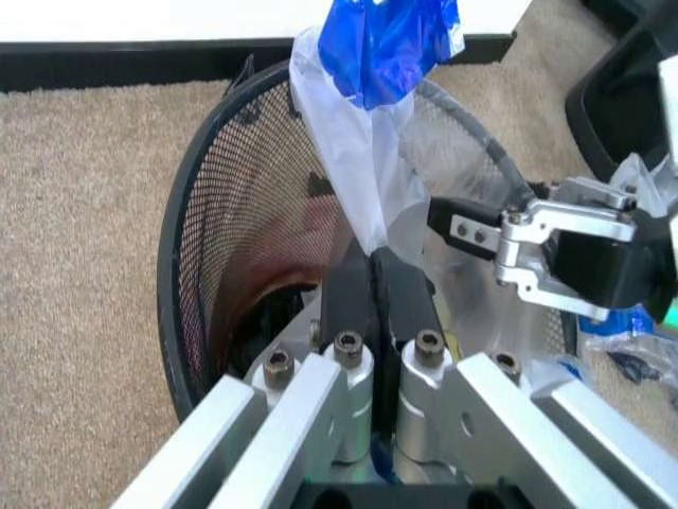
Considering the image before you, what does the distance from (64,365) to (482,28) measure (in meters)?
0.76

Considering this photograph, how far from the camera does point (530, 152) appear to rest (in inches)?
26.85

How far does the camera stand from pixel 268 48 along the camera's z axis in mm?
507

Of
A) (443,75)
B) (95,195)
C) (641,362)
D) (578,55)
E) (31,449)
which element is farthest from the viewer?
(578,55)

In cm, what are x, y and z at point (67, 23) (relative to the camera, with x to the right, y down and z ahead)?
(-31.0, -20.1, 39.3)

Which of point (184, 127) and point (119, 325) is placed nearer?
point (119, 325)

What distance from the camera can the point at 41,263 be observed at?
370 millimetres

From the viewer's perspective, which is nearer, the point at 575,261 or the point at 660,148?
the point at 575,261

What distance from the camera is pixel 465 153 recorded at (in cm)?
25.1

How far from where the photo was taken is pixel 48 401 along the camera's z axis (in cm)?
33.8

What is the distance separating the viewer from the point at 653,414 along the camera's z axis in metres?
0.55

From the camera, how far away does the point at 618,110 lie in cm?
66.0

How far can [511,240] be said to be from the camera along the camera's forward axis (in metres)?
0.18

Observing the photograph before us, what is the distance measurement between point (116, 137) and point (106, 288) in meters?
0.15

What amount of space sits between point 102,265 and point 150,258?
0.05m

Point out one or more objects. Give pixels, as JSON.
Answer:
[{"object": "garbage bag", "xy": [367, 137]}]

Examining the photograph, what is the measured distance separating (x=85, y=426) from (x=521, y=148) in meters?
0.76

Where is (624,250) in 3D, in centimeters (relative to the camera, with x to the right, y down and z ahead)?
(13.6, -0.2, 16.1)
